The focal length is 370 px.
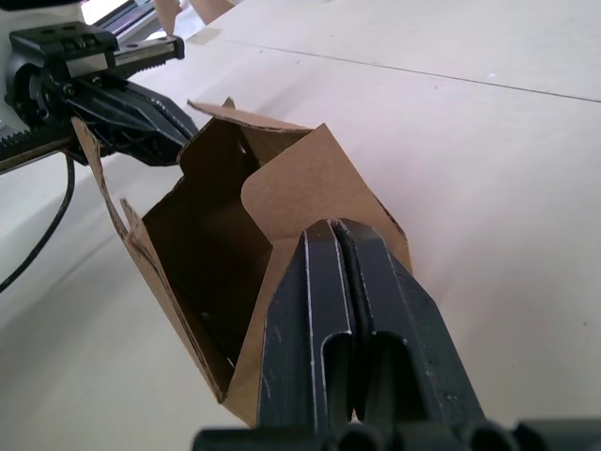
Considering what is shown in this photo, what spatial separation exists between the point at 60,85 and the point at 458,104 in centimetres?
22.4

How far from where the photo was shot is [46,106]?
165 millimetres

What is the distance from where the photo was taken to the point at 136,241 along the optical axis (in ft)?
0.39

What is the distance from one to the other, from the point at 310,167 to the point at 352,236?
1.07 inches

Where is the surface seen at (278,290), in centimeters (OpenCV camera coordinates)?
(-0.5, 1.2, 6.8)

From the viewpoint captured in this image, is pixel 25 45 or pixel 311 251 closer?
pixel 311 251

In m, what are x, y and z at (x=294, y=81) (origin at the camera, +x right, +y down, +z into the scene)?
(-0.009, -0.139, 0.362)

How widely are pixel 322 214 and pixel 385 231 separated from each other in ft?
0.06

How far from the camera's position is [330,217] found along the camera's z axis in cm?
10.6

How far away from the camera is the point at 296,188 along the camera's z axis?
106mm

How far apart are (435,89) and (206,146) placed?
7.42 inches

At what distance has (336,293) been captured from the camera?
6.5cm

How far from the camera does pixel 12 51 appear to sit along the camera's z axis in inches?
6.49

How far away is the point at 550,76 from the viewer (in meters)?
0.23

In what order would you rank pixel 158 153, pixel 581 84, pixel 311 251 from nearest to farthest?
pixel 311 251 → pixel 158 153 → pixel 581 84

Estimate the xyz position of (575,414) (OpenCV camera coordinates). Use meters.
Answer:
(0.082, 0.058, 0.112)

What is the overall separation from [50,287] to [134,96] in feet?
0.63

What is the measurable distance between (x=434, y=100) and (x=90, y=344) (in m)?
0.27

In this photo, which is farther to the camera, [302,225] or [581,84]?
[581,84]

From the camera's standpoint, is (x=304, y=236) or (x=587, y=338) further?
(x=587, y=338)

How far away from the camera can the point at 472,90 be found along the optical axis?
24.6 cm

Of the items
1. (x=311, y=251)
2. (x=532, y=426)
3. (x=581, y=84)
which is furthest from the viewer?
(x=581, y=84)

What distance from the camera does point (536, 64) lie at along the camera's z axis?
0.793ft
